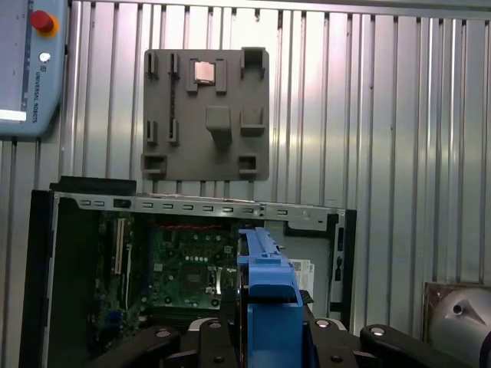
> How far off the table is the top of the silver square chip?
The top of the silver square chip is 22 mm above the table.
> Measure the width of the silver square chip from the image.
From the image, the width of the silver square chip is estimated at 31 mm.
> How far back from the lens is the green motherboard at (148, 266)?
The estimated depth of the green motherboard at (148, 266) from the camera is 486 mm.
